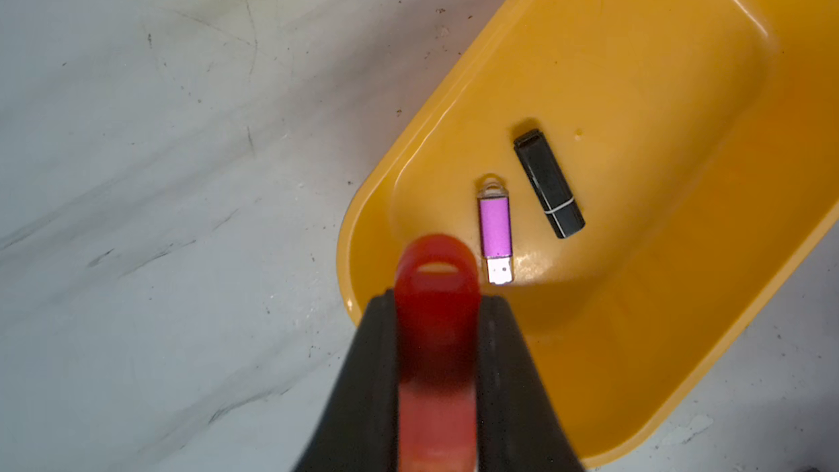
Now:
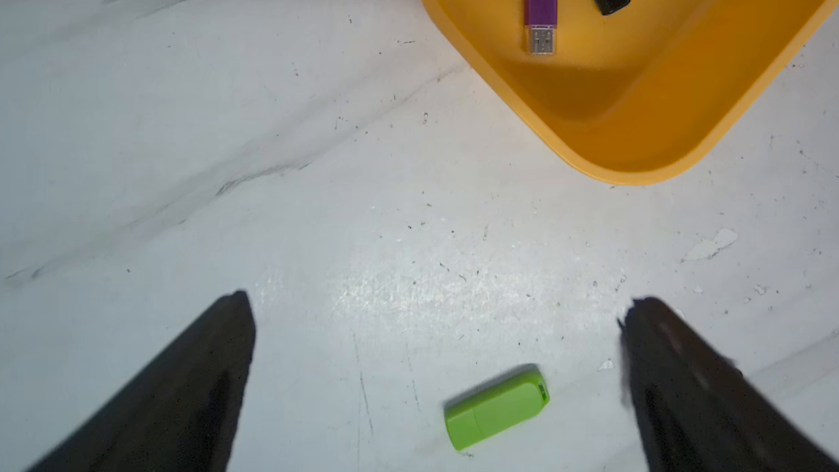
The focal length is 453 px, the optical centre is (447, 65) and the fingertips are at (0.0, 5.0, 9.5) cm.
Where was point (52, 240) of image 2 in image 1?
[74, 471]
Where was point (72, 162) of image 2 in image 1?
[81, 406]
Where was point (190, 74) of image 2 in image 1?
[172, 322]
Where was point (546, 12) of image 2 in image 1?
[502, 243]
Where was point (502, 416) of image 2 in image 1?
out of view
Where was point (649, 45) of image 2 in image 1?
[611, 254]
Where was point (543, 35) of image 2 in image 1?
[500, 264]
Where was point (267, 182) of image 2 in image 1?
[253, 407]
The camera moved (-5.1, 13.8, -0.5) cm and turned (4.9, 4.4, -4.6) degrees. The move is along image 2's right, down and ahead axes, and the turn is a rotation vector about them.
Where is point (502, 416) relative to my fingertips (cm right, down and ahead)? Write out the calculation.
In image 1: out of view, so can't triangulate
Depth by eye: about 24.7 cm
Right of the camera: about 3.0 cm
Down from the camera: about 17.9 cm
From the fingertips = (right, down, depth) - fingertips = (3.0, 17.9, 24.7) - (0.0, 5.0, 9.5) = (3.0, 12.9, 15.2) cm
Between the fingers? no
